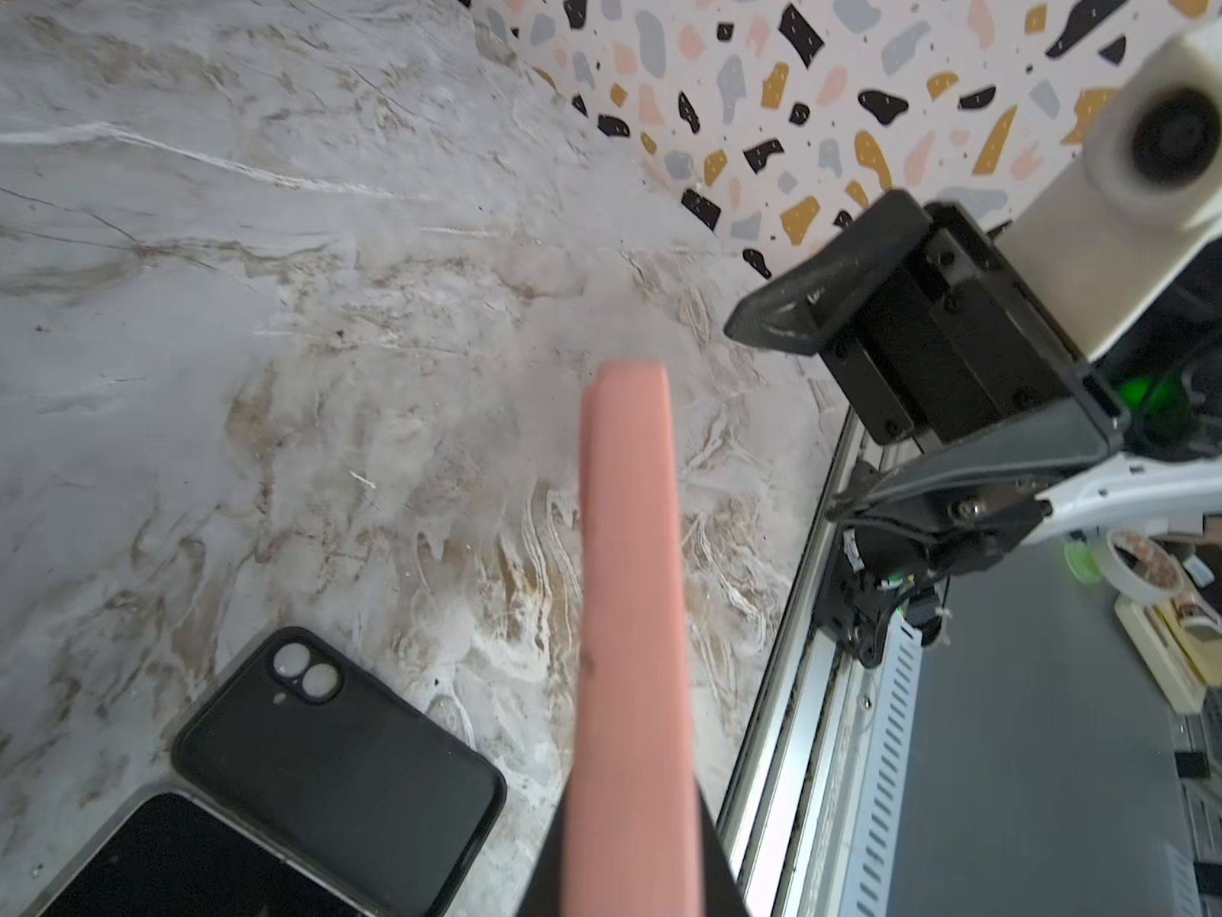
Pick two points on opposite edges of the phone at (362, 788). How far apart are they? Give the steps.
True span ~ 15.0 cm
Endpoints: (222, 686), (469, 865)
Span in the image = sqrt((469 - 222)**2 + (865 - 686)**2) = 305 px
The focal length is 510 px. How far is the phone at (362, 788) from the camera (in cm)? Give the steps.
Distance from the camera = focal length * true span / span in the image = 510 * 15.0 / 305 = 25.1 cm
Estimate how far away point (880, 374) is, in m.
0.214
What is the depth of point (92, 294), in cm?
30.6
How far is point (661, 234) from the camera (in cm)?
57.0
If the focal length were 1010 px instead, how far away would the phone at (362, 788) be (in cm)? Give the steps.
Distance from the camera = focal length * true span / span in the image = 1010 * 15.0 / 305 = 49.7 cm
